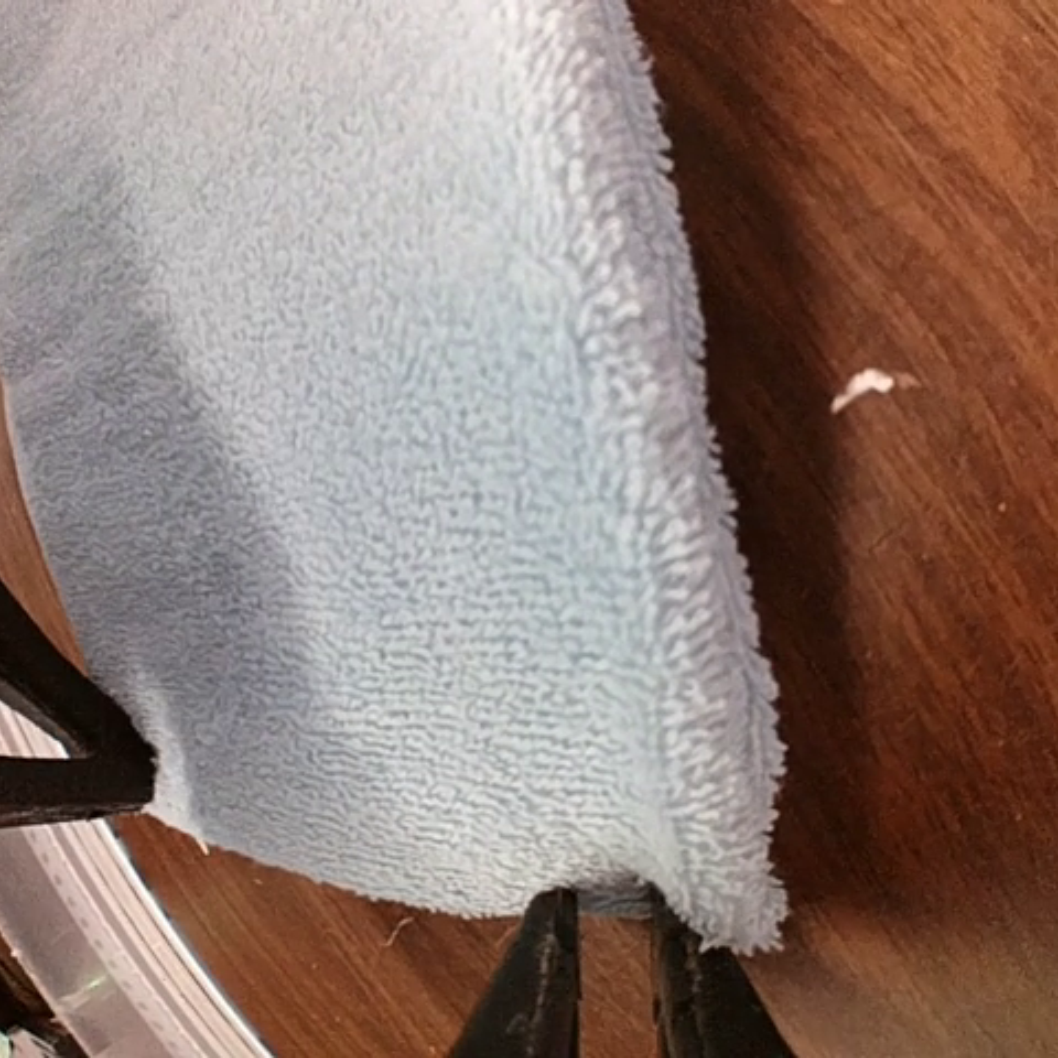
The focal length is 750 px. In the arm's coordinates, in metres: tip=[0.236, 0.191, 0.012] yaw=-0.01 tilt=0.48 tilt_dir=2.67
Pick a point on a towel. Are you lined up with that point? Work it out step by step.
Towel: at (338, 270)
Spot straight below the gripper: (620, 921)
Error right in the image: about -0.036 m
Error up in the image: about 0.087 m
Image right, in the arm's axes = (cos(yaw), sin(yaw)) = (cos(-0.01), sin(-0.01)) = (1.000, -0.010)
Image up, in the arm's axes = (-sin(yaw), cos(yaw)) = (0.010, 1.000)
Move = error right * image right + error up * image up = -0.036 * (1.000, -0.010) + 0.087 * (0.010, 1.000) = (-0.035, 0.087) m
Goal = tip + move = (0.236, 0.191) + (-0.035, 0.087) = (0.201, 0.278) m
Distance to move = sqrt((-0.035)^2 + 0.087^2) = 0.094 m
Lined up (within 0.02 m)? 0.094 >= 0.02, so no
